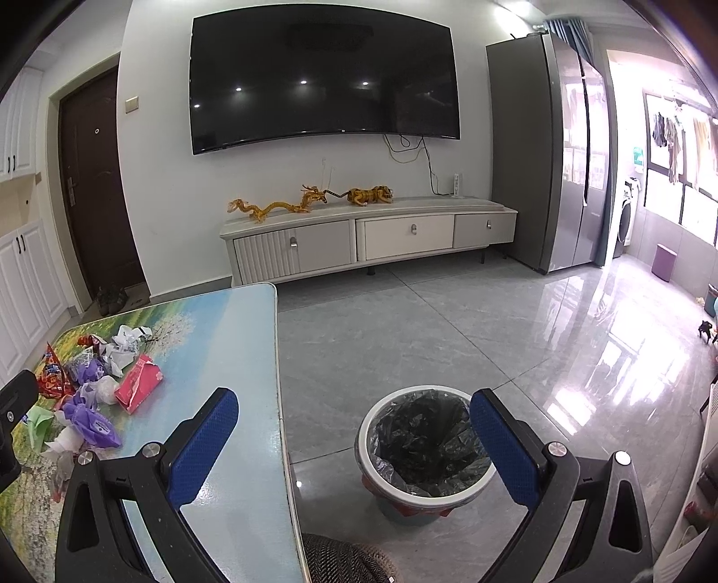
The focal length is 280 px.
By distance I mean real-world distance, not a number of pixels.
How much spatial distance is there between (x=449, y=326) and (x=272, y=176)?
1166 millimetres

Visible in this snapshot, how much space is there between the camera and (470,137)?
4.999 feet

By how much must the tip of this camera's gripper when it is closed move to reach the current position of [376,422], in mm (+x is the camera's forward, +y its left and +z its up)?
(330, -37, -156)

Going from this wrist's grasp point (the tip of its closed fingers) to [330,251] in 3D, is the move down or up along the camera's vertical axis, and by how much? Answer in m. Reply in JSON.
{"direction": "up", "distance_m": 0.337}

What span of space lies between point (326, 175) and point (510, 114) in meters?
1.387

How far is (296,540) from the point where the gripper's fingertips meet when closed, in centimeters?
13.1

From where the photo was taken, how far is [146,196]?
3.571 ft

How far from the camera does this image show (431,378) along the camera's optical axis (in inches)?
35.13

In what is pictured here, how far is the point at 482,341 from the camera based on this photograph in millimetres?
1041

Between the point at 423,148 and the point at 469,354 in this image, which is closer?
the point at 469,354

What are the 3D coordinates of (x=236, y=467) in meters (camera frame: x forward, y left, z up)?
(0.192, 0.100, -0.131)

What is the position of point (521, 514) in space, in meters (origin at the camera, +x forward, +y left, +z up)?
(0.447, -0.410, -0.494)

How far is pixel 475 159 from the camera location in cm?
162.4

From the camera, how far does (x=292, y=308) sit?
4.319ft

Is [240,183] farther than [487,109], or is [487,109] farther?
[487,109]

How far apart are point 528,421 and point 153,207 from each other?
6.344ft

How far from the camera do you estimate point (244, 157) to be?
1196 millimetres

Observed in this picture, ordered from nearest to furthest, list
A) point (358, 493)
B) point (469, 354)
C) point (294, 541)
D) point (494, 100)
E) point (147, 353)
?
1. point (294, 541)
2. point (147, 353)
3. point (358, 493)
4. point (469, 354)
5. point (494, 100)

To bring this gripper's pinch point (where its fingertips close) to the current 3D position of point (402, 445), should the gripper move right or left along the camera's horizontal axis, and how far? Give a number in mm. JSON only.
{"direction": "right", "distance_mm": 100}

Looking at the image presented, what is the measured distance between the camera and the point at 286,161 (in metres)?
1.284

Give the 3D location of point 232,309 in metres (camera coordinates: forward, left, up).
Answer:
(0.413, 0.195, 0.005)

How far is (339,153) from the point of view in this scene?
53.17 inches

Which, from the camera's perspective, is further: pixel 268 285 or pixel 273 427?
pixel 268 285

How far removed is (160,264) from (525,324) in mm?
1974

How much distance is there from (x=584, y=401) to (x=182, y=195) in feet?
6.705

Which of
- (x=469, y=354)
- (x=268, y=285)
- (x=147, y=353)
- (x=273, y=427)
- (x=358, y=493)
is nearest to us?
(x=273, y=427)

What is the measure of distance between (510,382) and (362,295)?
2.699 ft
